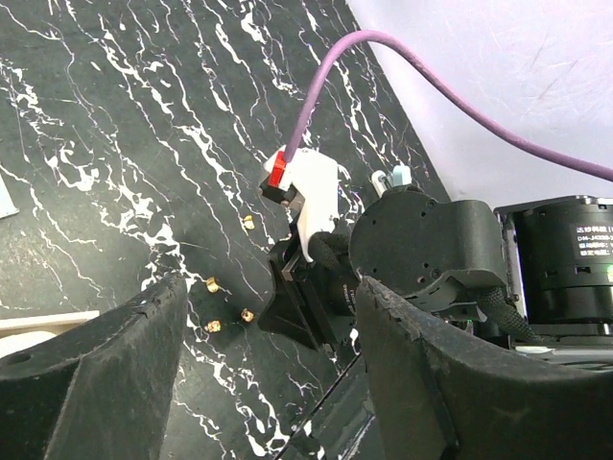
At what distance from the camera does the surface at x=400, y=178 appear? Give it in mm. About 578 millimetres from the camera.
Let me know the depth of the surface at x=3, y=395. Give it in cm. Maybe 4.7 centimetres.
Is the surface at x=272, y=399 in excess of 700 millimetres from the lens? no
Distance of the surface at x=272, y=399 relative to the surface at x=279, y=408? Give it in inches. Roughly 0.5 inches in a straight line.
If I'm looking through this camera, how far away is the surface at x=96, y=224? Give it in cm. It's roughly 34.4 centimetres from the lens.
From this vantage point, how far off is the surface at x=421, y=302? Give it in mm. Depth: 215 millimetres.
